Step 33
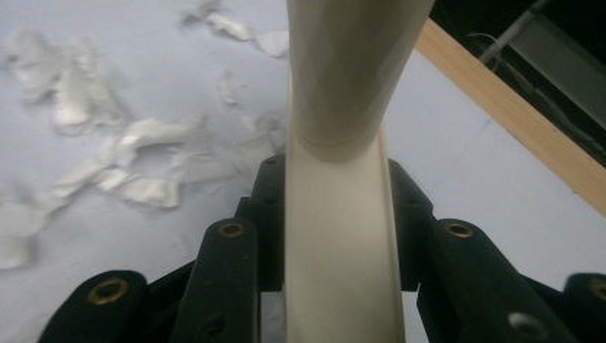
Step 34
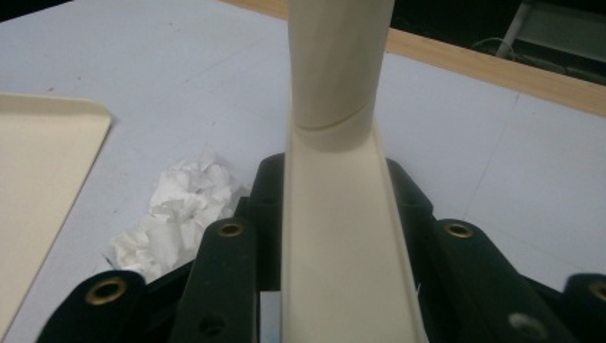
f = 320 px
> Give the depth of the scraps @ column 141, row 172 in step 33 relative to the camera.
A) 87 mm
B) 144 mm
B
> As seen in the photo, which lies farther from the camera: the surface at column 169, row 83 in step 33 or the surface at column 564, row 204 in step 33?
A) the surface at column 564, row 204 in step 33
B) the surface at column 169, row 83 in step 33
A
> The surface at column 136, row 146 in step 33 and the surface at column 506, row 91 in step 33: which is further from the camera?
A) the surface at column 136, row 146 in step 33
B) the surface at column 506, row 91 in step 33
B
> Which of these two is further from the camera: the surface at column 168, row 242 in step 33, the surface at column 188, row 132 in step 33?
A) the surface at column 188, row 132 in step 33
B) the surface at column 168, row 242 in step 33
A
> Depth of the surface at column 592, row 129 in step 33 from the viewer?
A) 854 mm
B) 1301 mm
B
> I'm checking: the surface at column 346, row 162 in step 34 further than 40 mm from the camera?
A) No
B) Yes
B
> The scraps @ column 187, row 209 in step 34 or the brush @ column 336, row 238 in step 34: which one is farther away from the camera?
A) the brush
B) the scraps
B
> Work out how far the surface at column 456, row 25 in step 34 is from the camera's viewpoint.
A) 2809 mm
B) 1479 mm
B
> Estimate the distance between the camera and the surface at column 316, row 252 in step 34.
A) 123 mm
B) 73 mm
B
